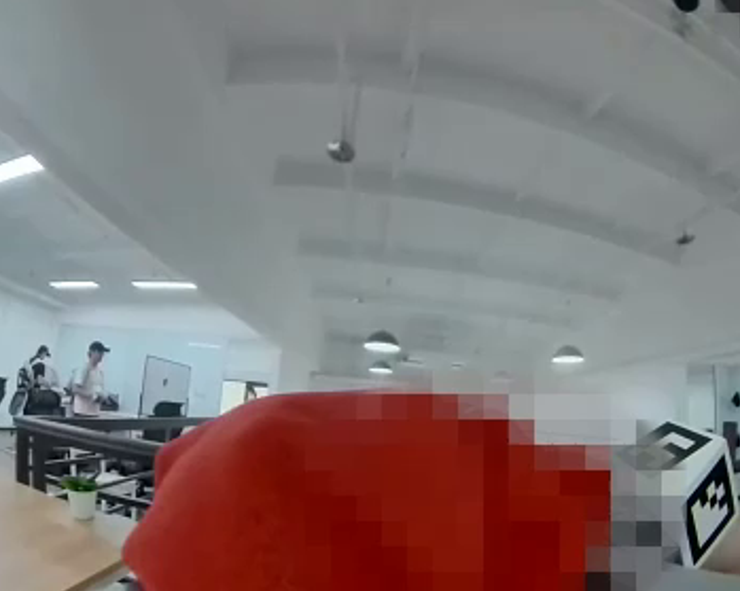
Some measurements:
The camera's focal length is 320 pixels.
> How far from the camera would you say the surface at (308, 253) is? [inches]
198.9 in
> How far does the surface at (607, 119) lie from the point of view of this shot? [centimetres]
222.9 cm
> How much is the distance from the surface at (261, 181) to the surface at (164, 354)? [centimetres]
368.3 cm
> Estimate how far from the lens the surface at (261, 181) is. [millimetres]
3779 mm
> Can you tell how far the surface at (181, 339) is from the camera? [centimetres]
563.8 cm
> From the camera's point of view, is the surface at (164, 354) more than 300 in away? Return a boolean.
False
